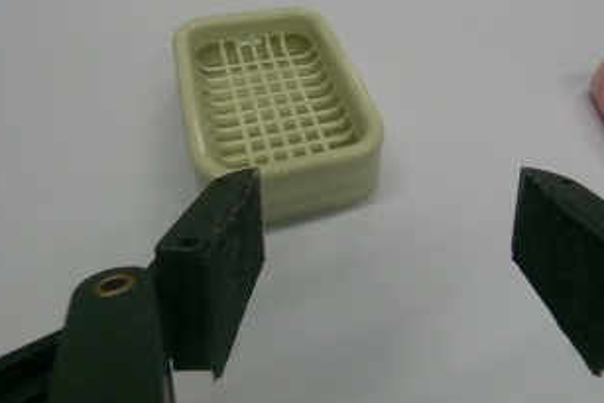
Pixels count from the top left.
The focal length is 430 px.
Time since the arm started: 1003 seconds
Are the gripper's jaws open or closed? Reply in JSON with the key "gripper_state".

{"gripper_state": "open"}

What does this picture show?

A pale green soap dish with a grid inside sits on a white surface, with dark gripper jaws in front and part of a pink object at the right edge.

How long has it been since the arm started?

1003 seconds

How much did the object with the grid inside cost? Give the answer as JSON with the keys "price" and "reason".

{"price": null, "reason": "The price can't be told from the photo."}

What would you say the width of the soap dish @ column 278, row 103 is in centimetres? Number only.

8.2

